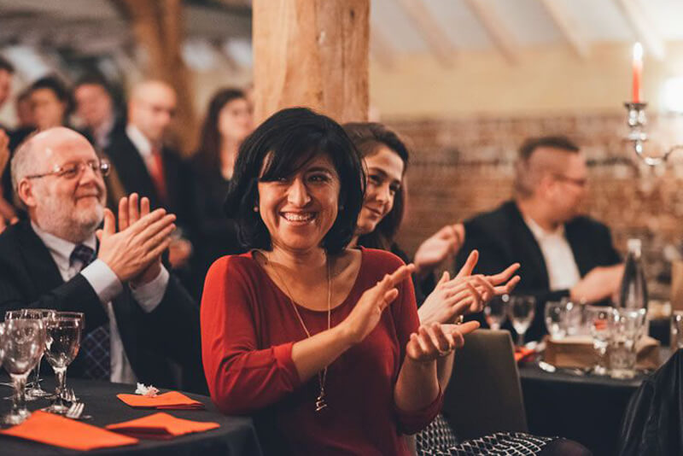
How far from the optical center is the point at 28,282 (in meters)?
2.91

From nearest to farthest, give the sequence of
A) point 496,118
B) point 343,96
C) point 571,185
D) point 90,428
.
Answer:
1. point 90,428
2. point 343,96
3. point 571,185
4. point 496,118

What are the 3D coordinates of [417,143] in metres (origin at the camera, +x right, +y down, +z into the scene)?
(0.69, -0.76, 9.21)

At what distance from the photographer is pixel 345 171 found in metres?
2.36

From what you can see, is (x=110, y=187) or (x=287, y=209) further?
(x=110, y=187)

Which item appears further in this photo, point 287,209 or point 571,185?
point 571,185

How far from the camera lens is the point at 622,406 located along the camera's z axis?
312cm

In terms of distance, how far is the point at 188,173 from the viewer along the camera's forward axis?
5883mm

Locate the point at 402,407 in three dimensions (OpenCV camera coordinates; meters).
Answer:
(0.14, 0.41, 2.30)

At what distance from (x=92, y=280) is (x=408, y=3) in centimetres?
584

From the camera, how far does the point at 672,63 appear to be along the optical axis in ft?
25.1

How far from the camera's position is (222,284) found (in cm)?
225

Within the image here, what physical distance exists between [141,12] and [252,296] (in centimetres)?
727

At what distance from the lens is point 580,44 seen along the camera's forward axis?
800cm

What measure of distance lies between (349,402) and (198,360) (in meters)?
1.00

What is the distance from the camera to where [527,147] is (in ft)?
16.8

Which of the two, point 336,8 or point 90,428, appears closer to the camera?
point 90,428

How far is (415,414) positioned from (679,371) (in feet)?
2.34

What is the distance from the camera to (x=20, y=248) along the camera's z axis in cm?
296

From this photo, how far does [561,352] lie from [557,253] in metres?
1.59

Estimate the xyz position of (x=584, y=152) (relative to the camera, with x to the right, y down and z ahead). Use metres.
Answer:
(1.95, -0.61, 8.15)

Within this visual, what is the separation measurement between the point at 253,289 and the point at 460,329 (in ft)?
1.54

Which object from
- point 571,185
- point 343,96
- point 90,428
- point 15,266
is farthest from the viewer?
point 571,185
